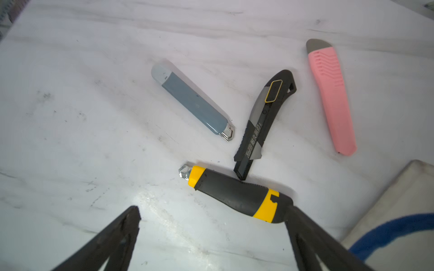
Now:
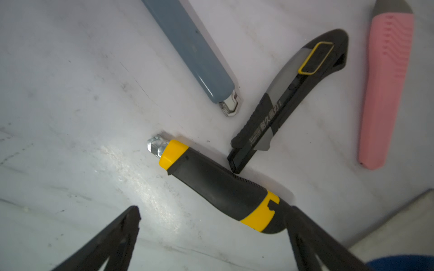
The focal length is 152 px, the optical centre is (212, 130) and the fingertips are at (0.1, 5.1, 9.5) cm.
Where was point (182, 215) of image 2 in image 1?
[211, 222]
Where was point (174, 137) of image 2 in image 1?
[195, 164]
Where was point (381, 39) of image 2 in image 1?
[316, 66]
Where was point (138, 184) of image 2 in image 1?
[176, 203]
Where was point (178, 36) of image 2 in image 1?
[187, 101]
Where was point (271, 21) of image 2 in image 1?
[242, 75]
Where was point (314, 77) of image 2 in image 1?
[277, 102]
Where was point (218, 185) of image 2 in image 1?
[230, 190]
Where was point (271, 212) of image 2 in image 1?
[274, 204]
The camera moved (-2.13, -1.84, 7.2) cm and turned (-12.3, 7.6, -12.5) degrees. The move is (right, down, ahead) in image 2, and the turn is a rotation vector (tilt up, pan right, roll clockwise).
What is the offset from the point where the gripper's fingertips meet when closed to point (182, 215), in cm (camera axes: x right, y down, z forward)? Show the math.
Match in image 1: (211, 222)
Lens distortion: small
Without the rotation = (211, 222) rotated by (12.3, -7.6, 12.5) degrees = (177, 179)
Parallax in y = 179 - 215 = -36 px
Pixels from centre = 179 - 130 = 49 px
Depth = (focal length * move down - pixels from centre * move ahead) / parallax = (152 * (-1.84) - 49 * 7.2) / (-36) = (-279.68 - 352.8) / (-36) = -632.48 / (-36) = 17.6 cm
Right of the camera ~ -3.4 cm
Down from the camera ~ 9.3 cm
Offset = (right, down, depth) - fingertips = (-3.4, 9.3, 17.6) - (0.1, 5.1, 9.5) = (-3.5, 4.2, 8.1) cm
Is that point where the fingertips would close? no
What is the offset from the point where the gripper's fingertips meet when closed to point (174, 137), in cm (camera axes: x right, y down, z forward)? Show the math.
Match in image 1: (195, 164)
Lens distortion: small, but non-square pixels can throw off triangulation
Depth by eye ~ 16.2 cm
Right of the camera = (x - centre x) * depth / focal length = (174 - 212) * 16.2 / 152 = -4.0 cm
Down from the camera = (y - centre y) * depth / focal length = (137 - 130) * 16.2 / 152 = 0.7 cm
Offset = (right, down, depth) - fingertips = (-4.0, 0.7, 16.2) - (0.1, 5.1, 9.5) = (-4.1, -4.4, 6.7) cm
Is that point where the fingertips would close? no
